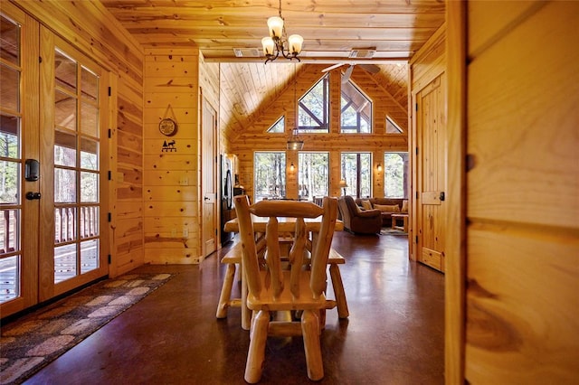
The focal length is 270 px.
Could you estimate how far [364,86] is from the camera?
9.20 meters

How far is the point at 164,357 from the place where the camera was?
4.78ft

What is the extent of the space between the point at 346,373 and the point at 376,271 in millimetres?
1971

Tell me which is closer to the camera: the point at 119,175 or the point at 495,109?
the point at 495,109

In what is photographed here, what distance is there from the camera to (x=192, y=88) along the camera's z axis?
3.50 m

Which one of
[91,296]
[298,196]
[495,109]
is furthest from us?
[298,196]

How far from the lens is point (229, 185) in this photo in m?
5.21

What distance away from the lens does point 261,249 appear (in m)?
1.98

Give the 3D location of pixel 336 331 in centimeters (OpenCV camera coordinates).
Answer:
(30, 91, 173)

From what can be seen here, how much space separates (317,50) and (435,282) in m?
3.26

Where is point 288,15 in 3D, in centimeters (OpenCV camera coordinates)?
(-2, -202, 303)

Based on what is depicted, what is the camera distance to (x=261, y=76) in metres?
6.61

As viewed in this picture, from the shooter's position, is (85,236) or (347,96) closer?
(85,236)

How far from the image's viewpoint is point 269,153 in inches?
359

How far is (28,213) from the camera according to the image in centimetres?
195

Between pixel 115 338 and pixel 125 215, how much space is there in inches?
69.9

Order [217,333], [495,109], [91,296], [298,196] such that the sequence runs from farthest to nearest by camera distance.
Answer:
[298,196], [91,296], [217,333], [495,109]

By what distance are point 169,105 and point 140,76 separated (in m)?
0.50

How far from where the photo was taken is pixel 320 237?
1162 millimetres

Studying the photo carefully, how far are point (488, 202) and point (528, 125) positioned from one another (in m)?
0.15

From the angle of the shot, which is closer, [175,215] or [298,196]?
[175,215]

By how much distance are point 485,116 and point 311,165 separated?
28.7 ft

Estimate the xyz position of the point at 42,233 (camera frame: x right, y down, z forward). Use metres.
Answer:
(-1.92, 0.32, 2.05)
